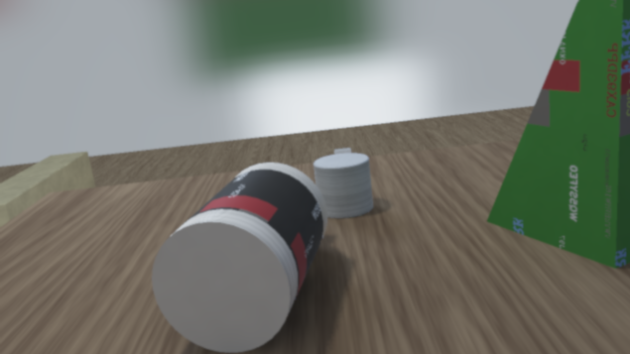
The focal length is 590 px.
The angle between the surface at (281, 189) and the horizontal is 33°.
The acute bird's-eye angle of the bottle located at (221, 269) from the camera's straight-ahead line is 13°.
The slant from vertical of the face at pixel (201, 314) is 0°.
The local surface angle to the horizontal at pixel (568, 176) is 90°.
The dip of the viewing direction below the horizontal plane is 16°.
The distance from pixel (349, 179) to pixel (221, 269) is 170 millimetres.
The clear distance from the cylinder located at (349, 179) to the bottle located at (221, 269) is 33 millimetres.
